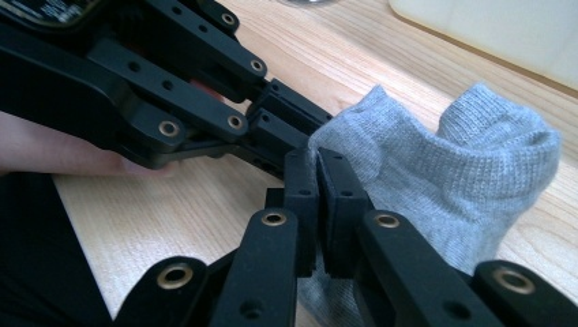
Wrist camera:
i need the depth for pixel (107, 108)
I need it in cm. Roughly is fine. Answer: That's 8 cm.
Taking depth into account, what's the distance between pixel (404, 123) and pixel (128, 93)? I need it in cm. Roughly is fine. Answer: 8 cm or so.
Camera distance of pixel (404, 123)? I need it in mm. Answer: That's 86 mm.
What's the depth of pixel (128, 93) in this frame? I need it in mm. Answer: The depth is 83 mm.
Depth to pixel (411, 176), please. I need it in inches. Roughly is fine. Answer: It's roughly 3 in from the lens.
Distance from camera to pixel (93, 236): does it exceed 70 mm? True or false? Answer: True
